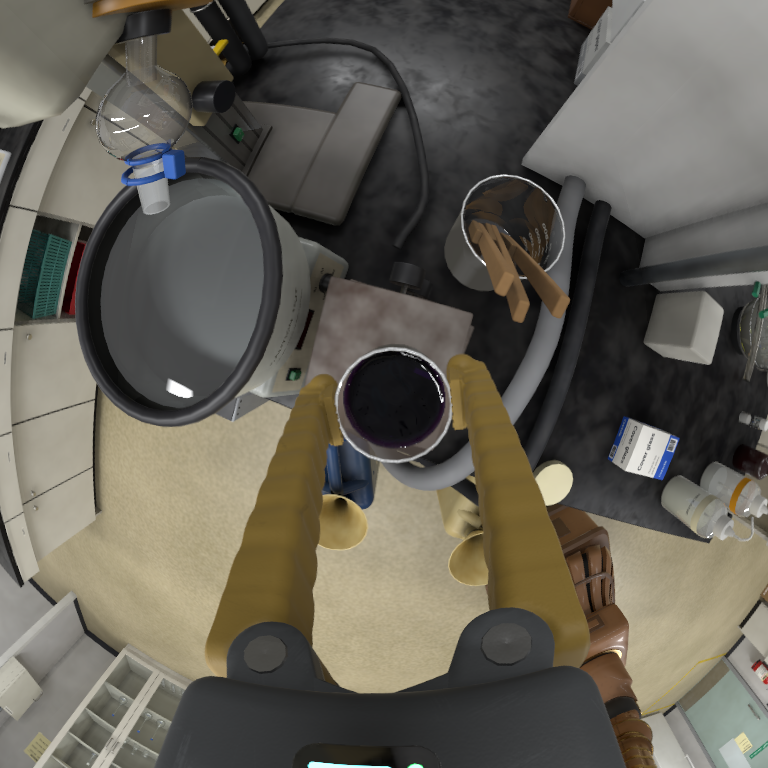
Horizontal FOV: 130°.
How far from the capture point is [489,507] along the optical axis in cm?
9.1

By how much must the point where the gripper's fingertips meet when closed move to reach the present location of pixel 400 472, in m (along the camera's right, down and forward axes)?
(0.017, 0.124, 0.255)

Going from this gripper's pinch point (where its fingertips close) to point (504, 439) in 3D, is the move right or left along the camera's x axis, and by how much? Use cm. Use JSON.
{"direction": "right", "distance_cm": 3.9}

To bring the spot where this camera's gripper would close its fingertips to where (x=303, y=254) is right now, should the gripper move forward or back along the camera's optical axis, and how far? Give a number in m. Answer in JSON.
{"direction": "forward", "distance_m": 0.097}

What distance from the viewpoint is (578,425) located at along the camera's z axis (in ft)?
1.502

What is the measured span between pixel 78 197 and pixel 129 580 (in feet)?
7.485

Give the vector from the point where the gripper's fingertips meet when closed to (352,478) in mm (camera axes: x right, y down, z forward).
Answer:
(-94, 254, 676)

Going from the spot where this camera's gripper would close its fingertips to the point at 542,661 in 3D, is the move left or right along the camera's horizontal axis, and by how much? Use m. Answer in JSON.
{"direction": "right", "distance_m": 0.020}

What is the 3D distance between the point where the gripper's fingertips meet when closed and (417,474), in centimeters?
25.8

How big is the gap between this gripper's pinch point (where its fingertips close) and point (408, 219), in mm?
299

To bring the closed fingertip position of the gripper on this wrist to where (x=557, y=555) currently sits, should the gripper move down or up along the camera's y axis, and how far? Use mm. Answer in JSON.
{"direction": "down", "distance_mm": 33}

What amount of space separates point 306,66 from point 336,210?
0.310 metres

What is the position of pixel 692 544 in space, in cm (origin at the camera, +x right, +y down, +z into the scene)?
(198.1, 103.1, 135.4)

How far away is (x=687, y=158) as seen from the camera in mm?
195

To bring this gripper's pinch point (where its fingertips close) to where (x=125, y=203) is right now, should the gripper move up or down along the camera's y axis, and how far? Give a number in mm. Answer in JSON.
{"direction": "up", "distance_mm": 189}

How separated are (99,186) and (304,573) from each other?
1562mm

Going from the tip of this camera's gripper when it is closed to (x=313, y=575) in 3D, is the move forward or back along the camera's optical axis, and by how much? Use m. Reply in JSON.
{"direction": "back", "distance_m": 0.135}

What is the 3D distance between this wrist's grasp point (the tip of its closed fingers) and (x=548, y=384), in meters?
0.316

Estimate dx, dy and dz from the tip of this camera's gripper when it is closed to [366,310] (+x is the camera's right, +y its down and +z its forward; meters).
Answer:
(-0.023, -0.073, 0.066)

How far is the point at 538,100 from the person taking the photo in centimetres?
37.2
